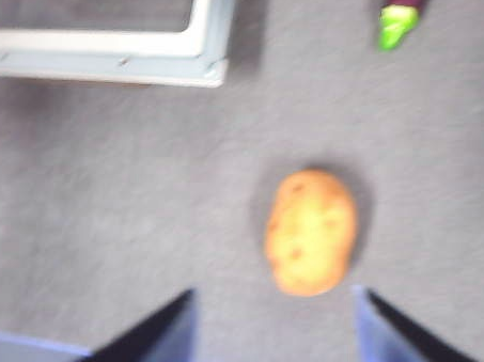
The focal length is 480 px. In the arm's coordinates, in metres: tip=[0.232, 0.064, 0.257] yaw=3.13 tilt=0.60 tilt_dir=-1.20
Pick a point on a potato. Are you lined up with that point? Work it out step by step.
Potato: at (310, 233)
Spot straight below the gripper: (359, 297)
Error right in the picture ≈ -0.029 m
Error up in the picture ≈ 0.044 m
Picture right, in the arm's axes = (cos(yaw), sin(yaw)) = (cos(3.13), sin(3.13)) = (-1.000, 0.012)
Picture up, in the arm's axes = (-sin(yaw), cos(yaw)) = (-0.012, -1.000)
Move = error right × picture right + error up × picture up = -0.029 × (-1.000, 0.012) + 0.044 × (-0.012, -1.000) = (0.028, -0.044) m
Target = tip + move = (0.232, 0.064) + (0.028, -0.044) = (0.260, 0.020) m
Distance to move = √(0.028² + (-0.044)²) = 0.052 m
Lined up (within 0.02 m)? 0.052 ≥ 0.02, so no
